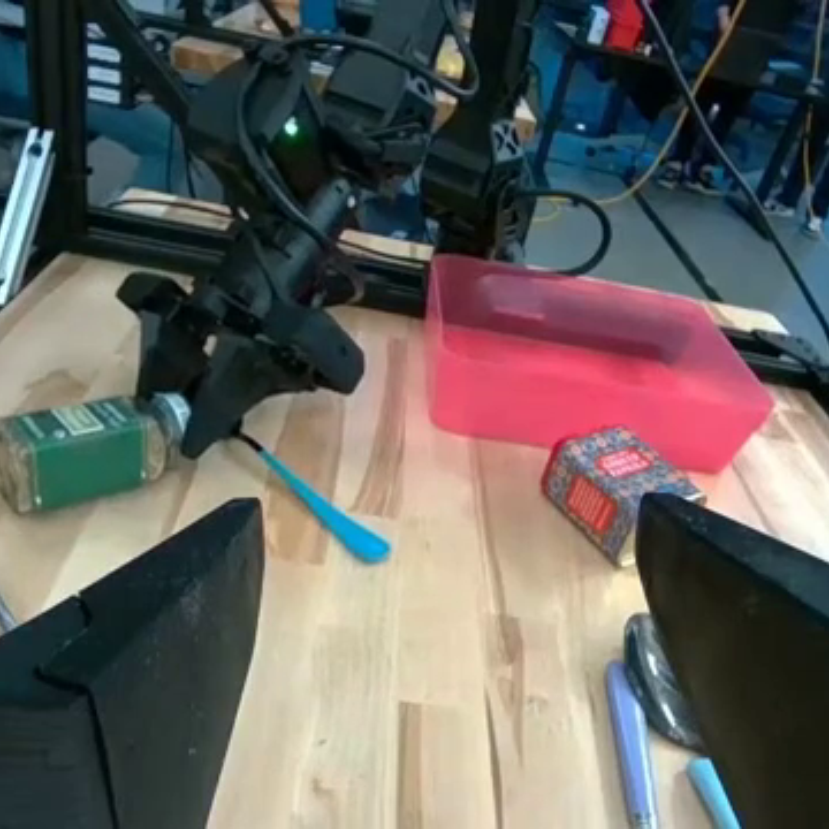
Given the gripper's current pointing direction, how far ahead of the fingertips is the green-lidded spice jar in millimetres?
Answer: 263 millimeters
The green-lidded spice jar, left of the hand or right of it?
Answer: left
